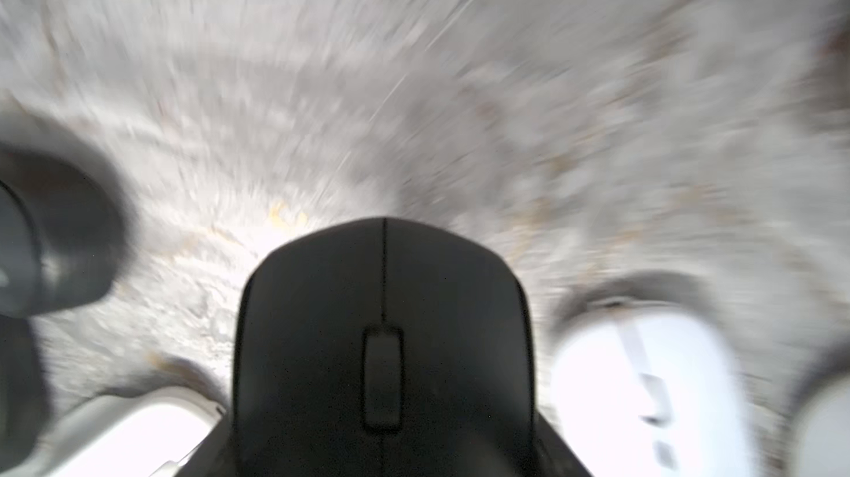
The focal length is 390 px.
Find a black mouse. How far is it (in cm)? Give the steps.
Location: (380, 440)
Opposite edges: (233, 384), (534, 384)
Size in the image = 534 - 233 = 301 px
Real size ≈ 5.3 cm
Distance from the camera = focal length * real size / size in the image = 390 * 5.3 / 301 = 6.9 cm
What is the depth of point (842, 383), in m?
0.14
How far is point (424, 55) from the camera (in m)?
0.13
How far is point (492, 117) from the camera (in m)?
0.13
